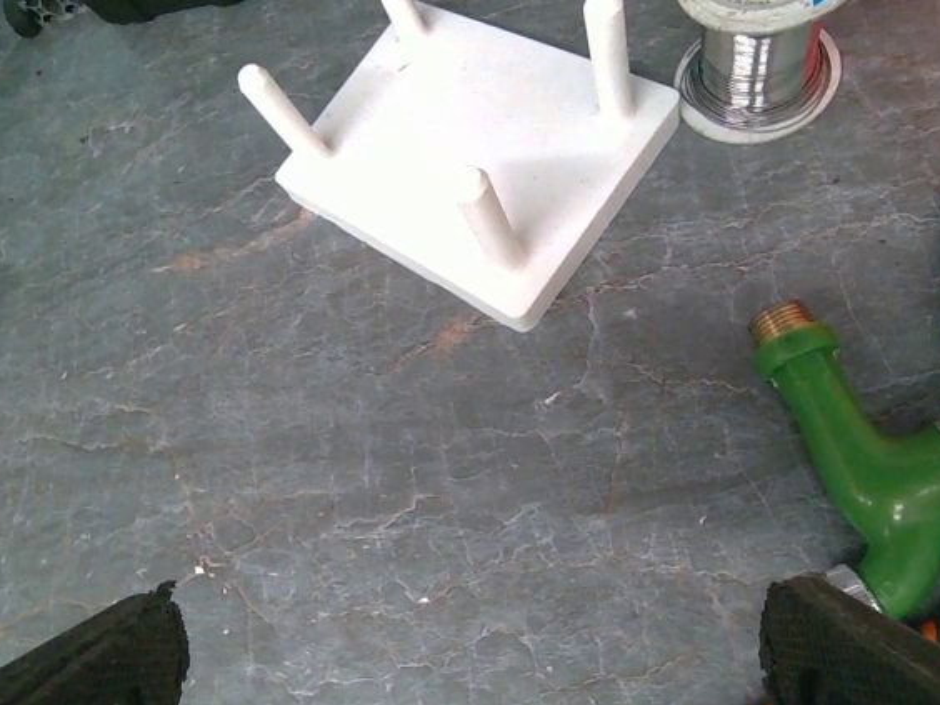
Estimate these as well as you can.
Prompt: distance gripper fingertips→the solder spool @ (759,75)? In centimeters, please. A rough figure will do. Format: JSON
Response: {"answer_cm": 24}

